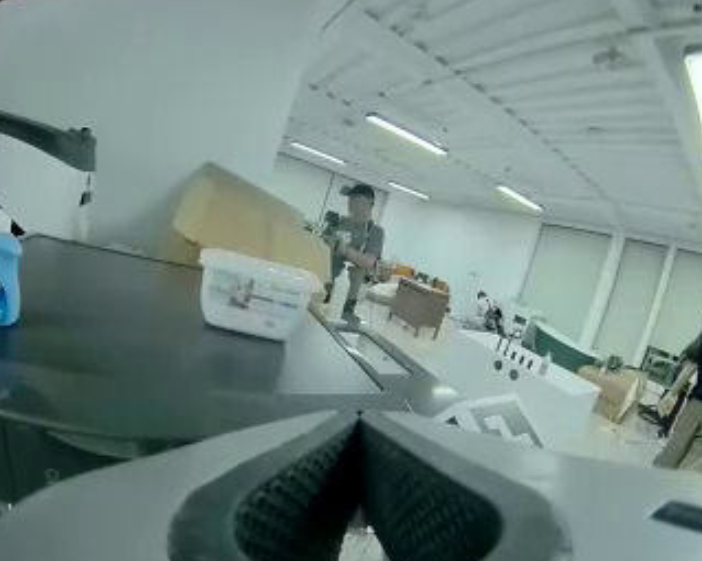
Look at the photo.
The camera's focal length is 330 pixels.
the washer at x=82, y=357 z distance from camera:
0.26 meters
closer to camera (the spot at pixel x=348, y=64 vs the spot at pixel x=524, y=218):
The spot at pixel x=348, y=64
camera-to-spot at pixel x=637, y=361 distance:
4.20 meters
